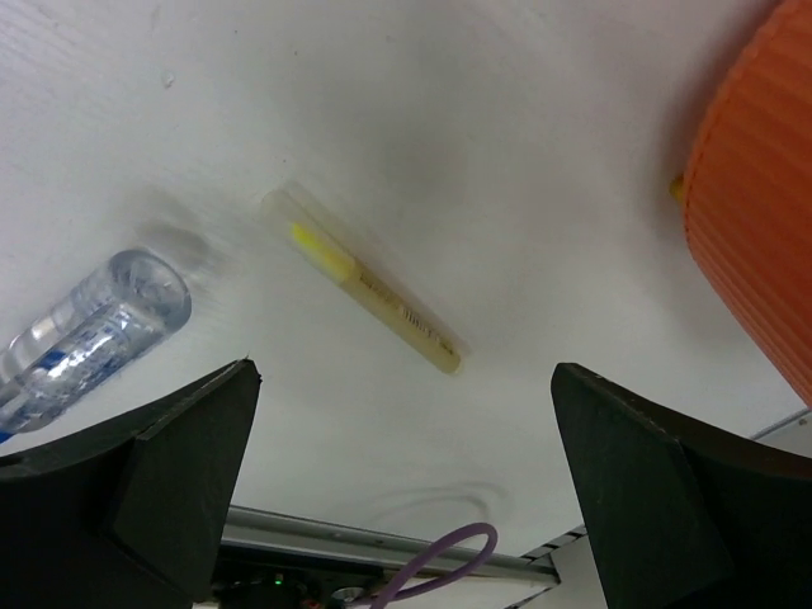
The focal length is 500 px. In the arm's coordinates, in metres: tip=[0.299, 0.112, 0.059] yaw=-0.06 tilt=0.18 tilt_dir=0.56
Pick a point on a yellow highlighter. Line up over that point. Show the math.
Yellow highlighter: at (302, 231)
Where the gripper would land: (382, 265)
Offset right in the image ≈ -0.026 m
Offset up in the image ≈ 0.020 m
Image right, in the arm's axes = (cos(yaw), sin(yaw)) = (cos(-0.06), sin(-0.06)) = (0.998, -0.060)
Image up, in the arm's axes = (-sin(yaw), cos(yaw)) = (0.060, 0.998)
Move = offset right × image right + offset up × image up = -0.026 × (0.998, -0.060) + 0.020 × (0.060, 0.998) = (-0.025, 0.022) m
Target = tip + move = (0.299, 0.112) + (-0.025, 0.022) = (0.274, 0.134) m
Distance to move = √((-0.025)² + 0.022²) = 0.033 m
Lined up before moving (within 0.02 m)? 0.033 ≥ 0.02, so no
